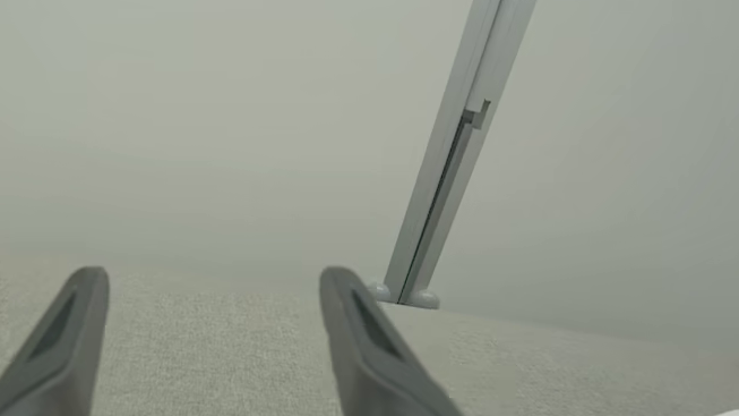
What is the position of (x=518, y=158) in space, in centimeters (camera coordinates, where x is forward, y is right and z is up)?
(75.9, 17.8, 6.0)

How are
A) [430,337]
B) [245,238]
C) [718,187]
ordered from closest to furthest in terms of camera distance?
[430,337] < [245,238] < [718,187]

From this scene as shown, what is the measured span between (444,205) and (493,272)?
12.5 cm

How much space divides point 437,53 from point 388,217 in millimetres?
206

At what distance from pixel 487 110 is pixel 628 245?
28.4cm

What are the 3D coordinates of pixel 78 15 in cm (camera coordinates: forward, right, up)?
(58.4, -32.4, 22.2)

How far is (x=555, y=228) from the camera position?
2.648 ft

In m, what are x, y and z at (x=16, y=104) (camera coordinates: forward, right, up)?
(0.601, -0.420, 0.129)

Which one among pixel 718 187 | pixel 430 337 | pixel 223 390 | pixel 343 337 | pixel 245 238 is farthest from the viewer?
pixel 718 187

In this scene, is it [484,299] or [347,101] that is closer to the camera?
[347,101]

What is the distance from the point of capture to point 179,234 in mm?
702

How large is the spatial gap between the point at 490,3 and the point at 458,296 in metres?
0.38

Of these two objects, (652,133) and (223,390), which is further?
(652,133)

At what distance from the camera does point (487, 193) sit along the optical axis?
30.29 inches

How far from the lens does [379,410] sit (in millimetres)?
78

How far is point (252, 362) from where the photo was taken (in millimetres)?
332

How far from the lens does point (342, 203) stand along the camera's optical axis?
2.405ft

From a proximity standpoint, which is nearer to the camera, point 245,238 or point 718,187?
point 245,238

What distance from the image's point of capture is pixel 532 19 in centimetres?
69.9

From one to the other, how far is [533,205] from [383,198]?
0.642 feet

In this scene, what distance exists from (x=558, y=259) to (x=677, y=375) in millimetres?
347

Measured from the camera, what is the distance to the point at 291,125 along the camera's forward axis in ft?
2.24

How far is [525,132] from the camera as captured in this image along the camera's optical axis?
748 millimetres
